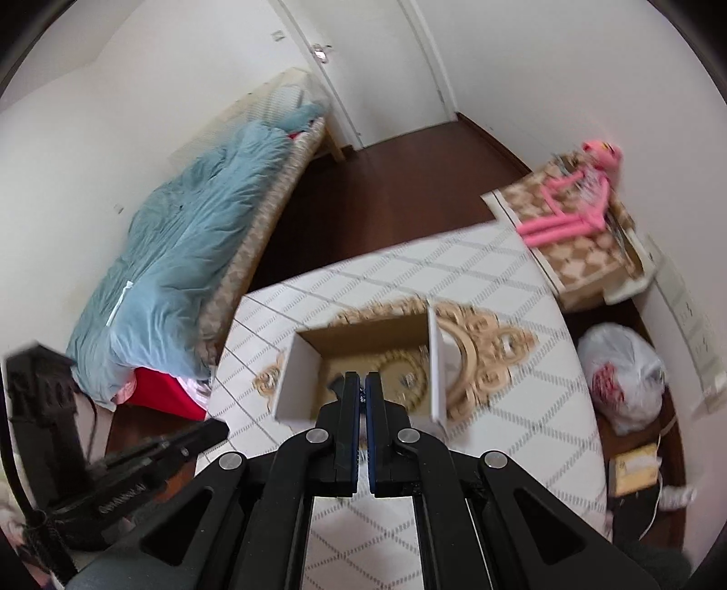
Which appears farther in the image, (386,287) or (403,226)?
(403,226)

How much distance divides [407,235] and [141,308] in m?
1.06

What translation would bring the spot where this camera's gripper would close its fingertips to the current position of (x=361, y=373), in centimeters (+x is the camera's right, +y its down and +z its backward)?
(-0.1, 4.8, -22.6)

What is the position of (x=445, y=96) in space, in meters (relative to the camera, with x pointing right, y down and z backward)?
(0.684, -1.718, -1.718)

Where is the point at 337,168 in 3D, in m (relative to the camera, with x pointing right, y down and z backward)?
(-0.192, -1.130, -2.052)

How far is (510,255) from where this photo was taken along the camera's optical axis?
1.212 ft

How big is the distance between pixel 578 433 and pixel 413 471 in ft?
0.86

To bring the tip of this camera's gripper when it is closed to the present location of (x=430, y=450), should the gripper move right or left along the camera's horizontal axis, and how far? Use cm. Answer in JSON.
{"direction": "right", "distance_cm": 1.8}

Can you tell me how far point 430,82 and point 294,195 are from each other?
145.8 cm

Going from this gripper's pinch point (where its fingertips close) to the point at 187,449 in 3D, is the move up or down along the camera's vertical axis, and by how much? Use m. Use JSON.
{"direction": "down", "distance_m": 0.055}

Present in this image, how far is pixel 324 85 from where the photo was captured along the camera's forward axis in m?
1.66

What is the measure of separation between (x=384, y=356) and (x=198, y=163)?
1999 mm

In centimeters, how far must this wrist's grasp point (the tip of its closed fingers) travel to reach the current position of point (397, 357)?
22.2

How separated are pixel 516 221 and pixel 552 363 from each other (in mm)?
579

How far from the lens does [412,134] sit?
6.515 feet

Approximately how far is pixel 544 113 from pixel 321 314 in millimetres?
1030

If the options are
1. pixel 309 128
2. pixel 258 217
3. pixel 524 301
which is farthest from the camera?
pixel 309 128

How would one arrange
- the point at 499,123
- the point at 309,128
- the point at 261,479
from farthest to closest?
the point at 309,128, the point at 499,123, the point at 261,479

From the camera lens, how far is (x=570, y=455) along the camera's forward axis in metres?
0.19

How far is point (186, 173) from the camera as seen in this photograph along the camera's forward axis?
1.59m

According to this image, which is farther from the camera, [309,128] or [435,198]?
[309,128]

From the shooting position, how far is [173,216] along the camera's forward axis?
1468 millimetres

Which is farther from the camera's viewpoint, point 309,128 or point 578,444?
point 309,128

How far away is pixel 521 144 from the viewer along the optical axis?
100.5 centimetres

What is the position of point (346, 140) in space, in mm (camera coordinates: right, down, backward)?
(-126, -1439, -2090)

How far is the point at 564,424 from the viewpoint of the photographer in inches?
8.50

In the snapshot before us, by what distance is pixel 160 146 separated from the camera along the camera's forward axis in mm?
1865
